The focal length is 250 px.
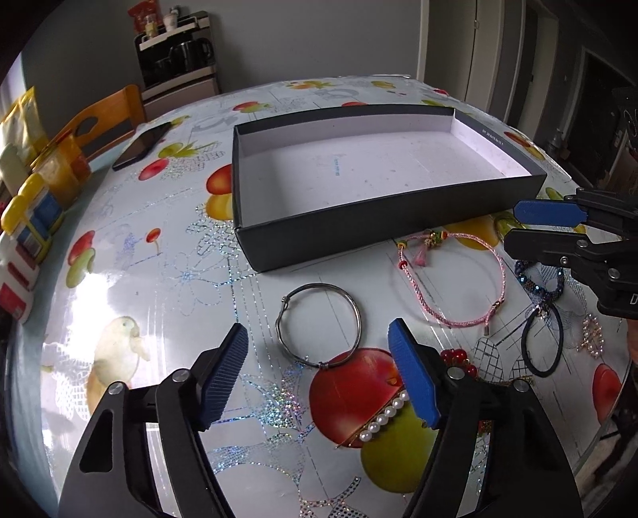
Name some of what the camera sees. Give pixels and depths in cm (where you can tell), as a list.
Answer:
- thin silver bangle [321,325]
- pearl hair clip [385,416]: 9.7 cm
- shallow black box [383,223]: 15.0 cm
- tabletop [168,255]: 16.9 cm

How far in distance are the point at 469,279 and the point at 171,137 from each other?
479 mm

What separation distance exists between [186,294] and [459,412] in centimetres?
16.3

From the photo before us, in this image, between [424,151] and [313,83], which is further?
[313,83]

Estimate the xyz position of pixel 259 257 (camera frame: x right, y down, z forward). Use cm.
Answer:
(-3.5, -0.4, 14.1)

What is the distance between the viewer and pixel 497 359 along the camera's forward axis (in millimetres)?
109

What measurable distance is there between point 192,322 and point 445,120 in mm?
373

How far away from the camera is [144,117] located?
0.46 metres

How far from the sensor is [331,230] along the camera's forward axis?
5.56 inches

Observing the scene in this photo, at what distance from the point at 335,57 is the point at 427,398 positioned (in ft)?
5.23

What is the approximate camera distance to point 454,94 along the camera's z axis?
1.64 meters

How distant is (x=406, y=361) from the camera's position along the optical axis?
3.59 inches

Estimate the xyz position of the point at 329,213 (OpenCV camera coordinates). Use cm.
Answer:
(0.5, -2.7, 12.9)

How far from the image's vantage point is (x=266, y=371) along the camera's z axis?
4.62 inches

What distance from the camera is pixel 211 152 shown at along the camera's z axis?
0.27 metres

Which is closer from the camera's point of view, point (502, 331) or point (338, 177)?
point (502, 331)

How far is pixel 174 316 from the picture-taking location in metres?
0.14

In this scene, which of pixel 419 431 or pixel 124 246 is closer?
pixel 419 431
